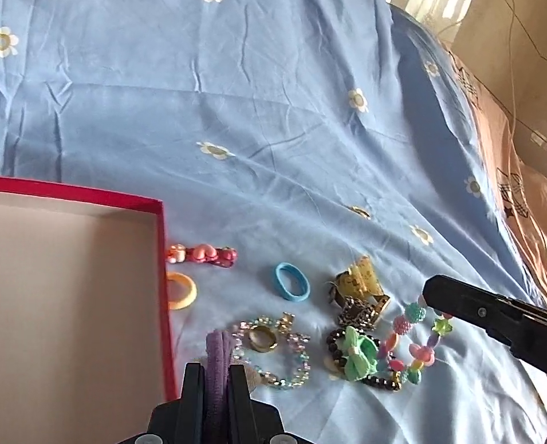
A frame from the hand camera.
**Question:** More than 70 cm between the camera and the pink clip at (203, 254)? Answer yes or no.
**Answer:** No

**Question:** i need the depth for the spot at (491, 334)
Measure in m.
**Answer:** 0.153 m

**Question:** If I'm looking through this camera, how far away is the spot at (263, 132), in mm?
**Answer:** 530 mm

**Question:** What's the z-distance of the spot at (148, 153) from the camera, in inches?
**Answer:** 15.3 in

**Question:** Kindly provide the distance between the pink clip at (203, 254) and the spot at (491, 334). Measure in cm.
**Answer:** 22.7 cm

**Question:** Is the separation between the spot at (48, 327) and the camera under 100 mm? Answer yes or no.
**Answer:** No

